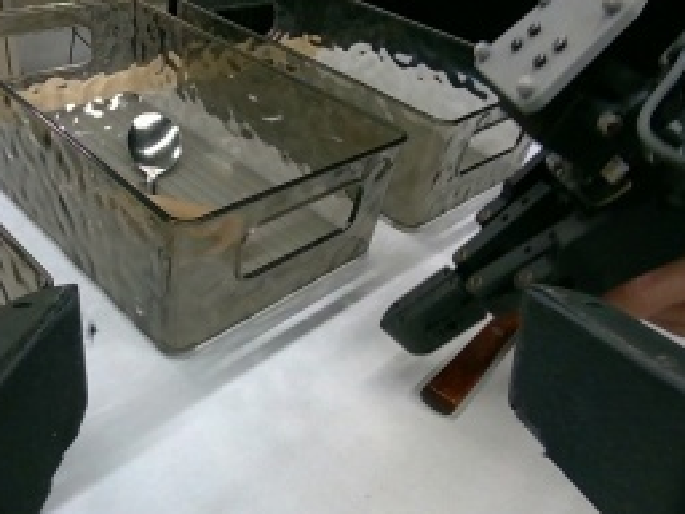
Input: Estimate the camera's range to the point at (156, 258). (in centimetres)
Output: The camera is 22.8 centimetres from the point at (156, 258).
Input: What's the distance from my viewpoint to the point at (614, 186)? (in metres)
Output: Its depth is about 0.221 metres.
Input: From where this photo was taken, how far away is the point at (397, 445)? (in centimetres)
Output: 24.8 centimetres from the camera.
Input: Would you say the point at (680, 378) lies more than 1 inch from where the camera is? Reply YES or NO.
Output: YES
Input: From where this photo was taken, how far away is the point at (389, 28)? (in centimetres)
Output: 51.4 centimetres from the camera.
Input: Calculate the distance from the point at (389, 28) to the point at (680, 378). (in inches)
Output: Somewhere around 19.3 inches.
